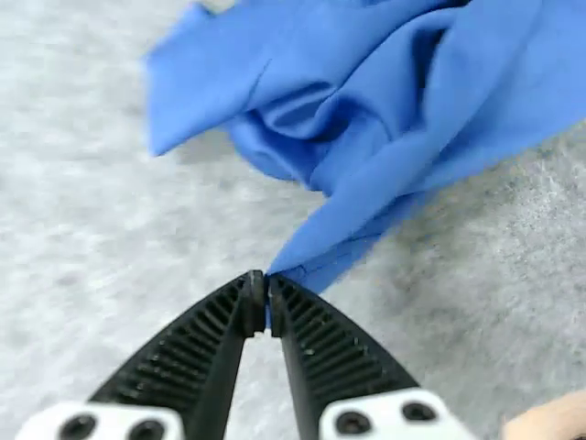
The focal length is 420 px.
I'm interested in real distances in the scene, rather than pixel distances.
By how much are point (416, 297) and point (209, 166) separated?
127 mm

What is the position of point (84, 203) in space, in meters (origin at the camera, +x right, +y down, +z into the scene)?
(-0.106, -0.007, 0.225)

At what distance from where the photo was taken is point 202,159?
0.719 feet

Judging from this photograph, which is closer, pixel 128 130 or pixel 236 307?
pixel 236 307

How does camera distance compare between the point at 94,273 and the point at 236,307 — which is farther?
the point at 94,273

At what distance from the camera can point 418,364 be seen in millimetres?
215

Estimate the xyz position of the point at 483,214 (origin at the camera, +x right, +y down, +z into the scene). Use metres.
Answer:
(0.102, -0.001, 0.212)

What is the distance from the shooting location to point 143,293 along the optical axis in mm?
222

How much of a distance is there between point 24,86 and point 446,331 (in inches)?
10.22

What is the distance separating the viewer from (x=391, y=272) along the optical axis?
0.703 feet

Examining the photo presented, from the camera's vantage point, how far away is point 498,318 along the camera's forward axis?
0.697 ft

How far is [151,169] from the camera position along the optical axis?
0.222 metres

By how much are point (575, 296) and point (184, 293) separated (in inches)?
7.85

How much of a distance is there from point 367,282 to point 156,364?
0.144 metres

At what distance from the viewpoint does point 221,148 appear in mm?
218

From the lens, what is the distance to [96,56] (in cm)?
22.2
